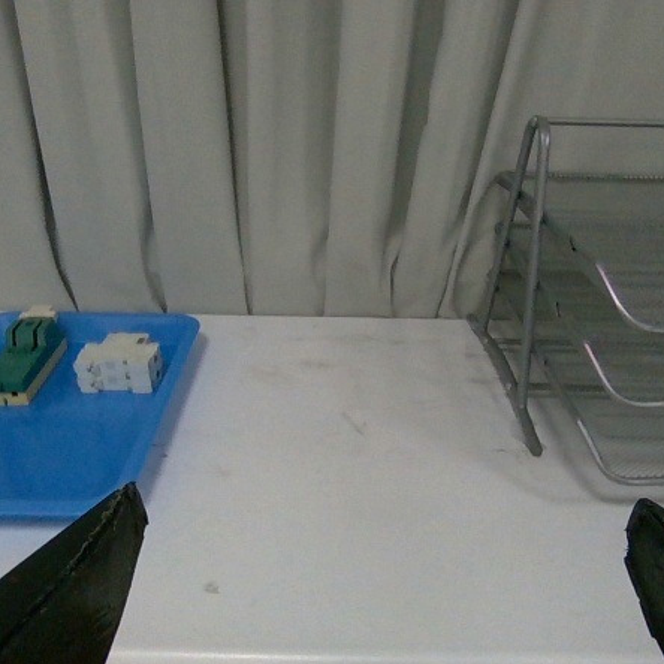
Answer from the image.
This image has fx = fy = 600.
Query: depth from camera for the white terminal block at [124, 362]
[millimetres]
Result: 586 millimetres
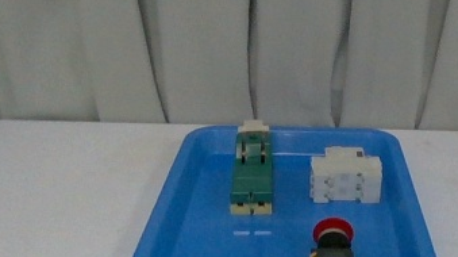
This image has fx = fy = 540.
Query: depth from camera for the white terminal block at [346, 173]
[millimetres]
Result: 581 millimetres
